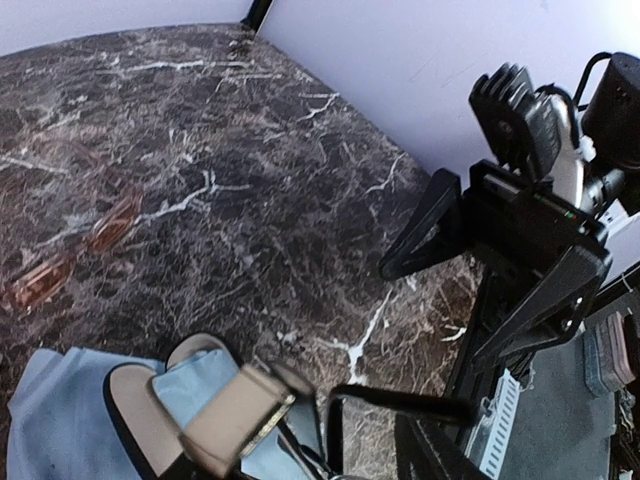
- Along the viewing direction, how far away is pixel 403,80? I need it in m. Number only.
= 0.624
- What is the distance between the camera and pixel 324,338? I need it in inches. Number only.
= 12.0
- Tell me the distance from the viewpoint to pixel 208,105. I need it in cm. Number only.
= 42.3
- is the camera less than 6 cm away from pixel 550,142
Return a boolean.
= False
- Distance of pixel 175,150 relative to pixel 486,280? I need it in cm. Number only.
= 48.0
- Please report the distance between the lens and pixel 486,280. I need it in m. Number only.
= 0.496
